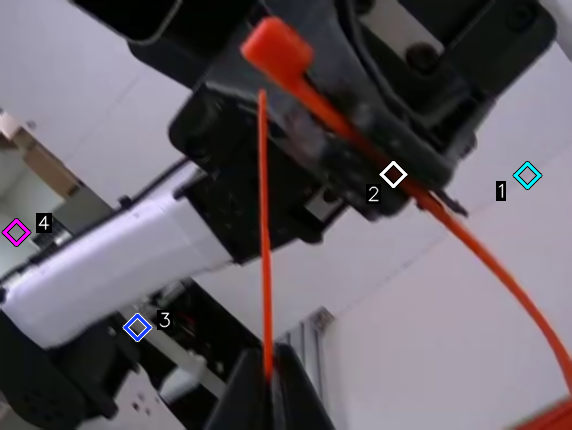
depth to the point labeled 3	119.9 cm.
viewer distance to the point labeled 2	6.1 cm.
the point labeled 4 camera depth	528.3 cm.
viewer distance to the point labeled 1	80.6 cm.
